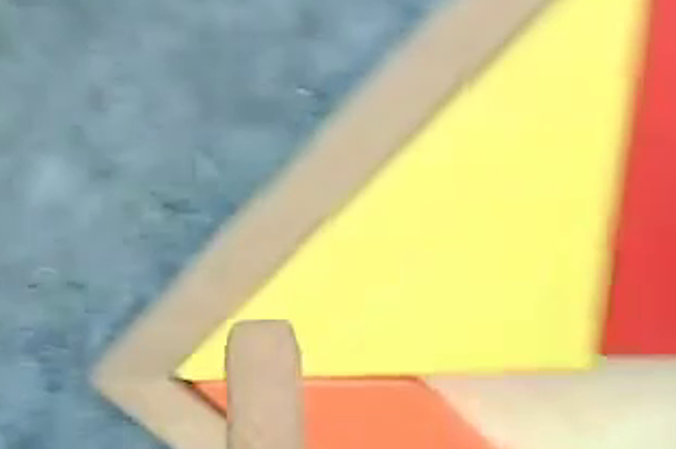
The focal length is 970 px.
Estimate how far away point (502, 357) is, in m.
0.158
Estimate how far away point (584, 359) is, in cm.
15.8
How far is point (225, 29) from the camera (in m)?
0.148
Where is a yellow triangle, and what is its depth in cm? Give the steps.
Pixel: (465, 262)
Endpoints: (408, 141), (596, 331)
Apparent size = √((596 − 408)² + (331 − 141)²) = 267 px
Actual size ≈ 4.3 cm
Distance = focal length × actual size ÷ apparent size = 970 × 4.3 ÷ 267 = 15.6 cm
